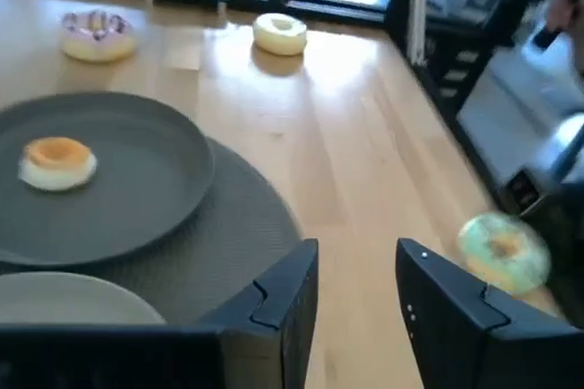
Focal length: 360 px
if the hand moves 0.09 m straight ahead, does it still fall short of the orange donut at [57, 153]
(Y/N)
Y.
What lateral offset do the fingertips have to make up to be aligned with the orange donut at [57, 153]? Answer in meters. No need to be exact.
Left: 0.23 m.
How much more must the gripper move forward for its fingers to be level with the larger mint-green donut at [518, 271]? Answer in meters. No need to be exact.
0.19 m.
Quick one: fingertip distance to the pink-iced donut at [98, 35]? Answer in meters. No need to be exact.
0.45 m.
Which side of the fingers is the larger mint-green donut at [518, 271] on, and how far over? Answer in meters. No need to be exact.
Right: 0.16 m.
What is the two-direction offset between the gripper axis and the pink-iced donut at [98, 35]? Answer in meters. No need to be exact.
Left: 0.27 m; up: 0.08 m.
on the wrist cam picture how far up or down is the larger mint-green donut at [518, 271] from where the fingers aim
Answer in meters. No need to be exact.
Down: 0.12 m.
